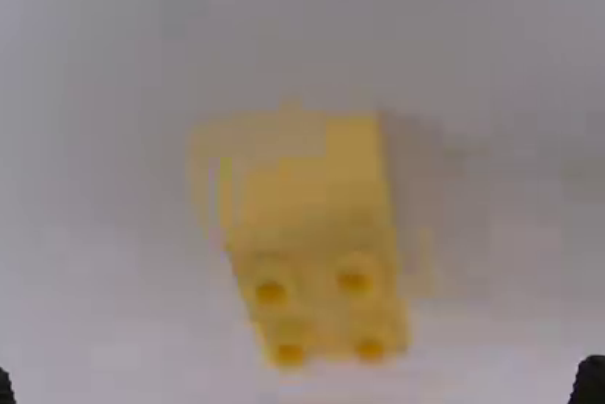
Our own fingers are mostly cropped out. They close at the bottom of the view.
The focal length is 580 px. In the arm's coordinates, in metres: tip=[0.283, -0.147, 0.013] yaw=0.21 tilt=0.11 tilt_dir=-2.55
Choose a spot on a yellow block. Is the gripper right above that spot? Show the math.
Yellow block: at (314, 240)
Spot straight below the gripper: (305, 309)
Offset right in the image ≈ 0.001 m
Offset up in the image ≈ 0.016 m
Image right, in the arm's axes = (cos(yaw), sin(yaw)) = (cos(0.21), sin(0.21)) = (0.978, 0.208)
Image up, in the arm's axes = (-sin(yaw), cos(yaw)) = (-0.208, 0.978)
Move = offset right × image right + offset up × image up = 0.001 × (0.978, 0.208) + 0.016 × (-0.208, 0.978) = (-0.002, 0.016) m
New position = tip + move = (0.283, -0.147) + (-0.002, 0.016) = (0.281, -0.131) m
Length of the move = √((-0.002)² + 0.016²) = 0.016 m
Lined up (within 0.02 m)? 0.016 < 0.02, so yes
